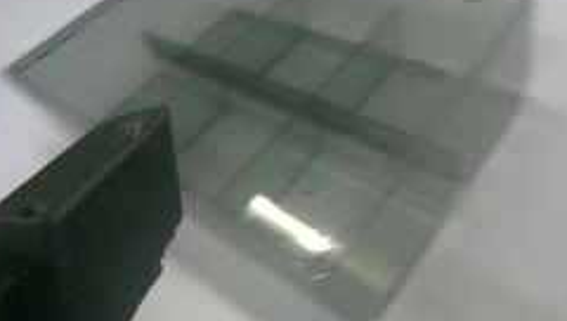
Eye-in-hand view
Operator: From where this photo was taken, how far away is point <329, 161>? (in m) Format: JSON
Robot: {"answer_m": 0.206}
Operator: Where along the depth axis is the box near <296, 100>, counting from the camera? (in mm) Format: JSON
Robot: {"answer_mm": 208}
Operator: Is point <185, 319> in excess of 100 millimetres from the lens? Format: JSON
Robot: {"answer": true}
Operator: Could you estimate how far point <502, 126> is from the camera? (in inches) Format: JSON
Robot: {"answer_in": 7.3}
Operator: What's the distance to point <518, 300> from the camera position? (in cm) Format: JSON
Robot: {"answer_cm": 14.9}
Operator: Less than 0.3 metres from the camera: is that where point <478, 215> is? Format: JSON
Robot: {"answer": true}
